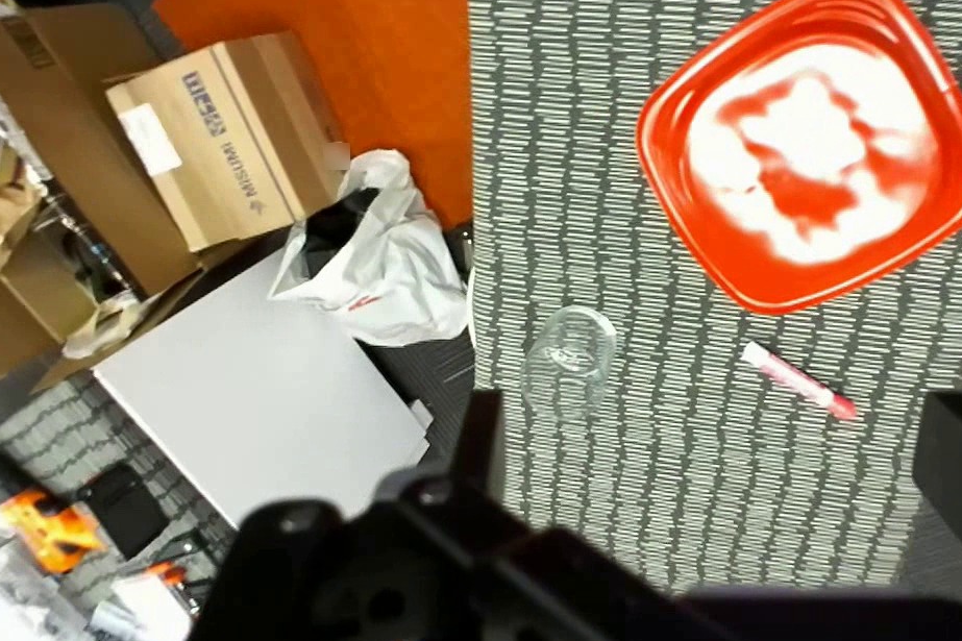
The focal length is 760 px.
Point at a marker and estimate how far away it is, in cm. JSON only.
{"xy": [798, 379], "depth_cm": 73.6}
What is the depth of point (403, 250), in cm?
126.6
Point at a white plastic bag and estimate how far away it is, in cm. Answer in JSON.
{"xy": [392, 257], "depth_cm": 125.1}
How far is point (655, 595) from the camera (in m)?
0.087
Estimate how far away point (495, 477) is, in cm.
13.3
